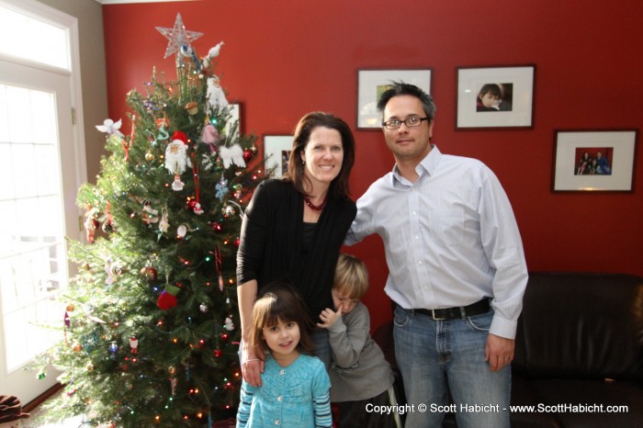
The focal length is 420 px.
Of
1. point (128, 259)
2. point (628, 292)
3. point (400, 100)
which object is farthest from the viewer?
point (628, 292)

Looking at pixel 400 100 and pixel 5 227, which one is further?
pixel 5 227

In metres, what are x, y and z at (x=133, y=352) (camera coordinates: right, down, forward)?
(-0.94, 0.69, 2.11)

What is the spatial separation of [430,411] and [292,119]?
2.35 metres

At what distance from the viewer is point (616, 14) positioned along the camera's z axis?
117 inches

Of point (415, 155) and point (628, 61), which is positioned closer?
point (415, 155)

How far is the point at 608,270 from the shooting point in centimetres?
315

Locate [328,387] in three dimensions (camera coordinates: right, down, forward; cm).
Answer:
(3, 66, 160)

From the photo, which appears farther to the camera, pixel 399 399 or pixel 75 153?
pixel 75 153

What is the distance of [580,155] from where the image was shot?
3.08 m

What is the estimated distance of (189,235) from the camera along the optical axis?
210 centimetres

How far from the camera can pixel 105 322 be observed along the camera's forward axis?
2154 millimetres

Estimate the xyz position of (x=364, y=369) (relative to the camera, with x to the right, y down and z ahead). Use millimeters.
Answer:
(194, 708, 1925)

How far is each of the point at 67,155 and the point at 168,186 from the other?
1558 millimetres

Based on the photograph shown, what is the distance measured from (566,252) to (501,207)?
1.96 m

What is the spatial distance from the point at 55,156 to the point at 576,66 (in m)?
3.80

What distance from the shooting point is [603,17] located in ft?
9.78

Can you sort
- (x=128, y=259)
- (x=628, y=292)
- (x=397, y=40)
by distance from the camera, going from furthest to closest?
(x=397, y=40), (x=628, y=292), (x=128, y=259)

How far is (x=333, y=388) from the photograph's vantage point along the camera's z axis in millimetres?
1918

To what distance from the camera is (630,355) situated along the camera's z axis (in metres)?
2.51

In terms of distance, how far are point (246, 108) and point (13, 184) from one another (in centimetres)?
167

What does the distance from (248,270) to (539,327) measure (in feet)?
6.67

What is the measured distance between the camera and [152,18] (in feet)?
11.2
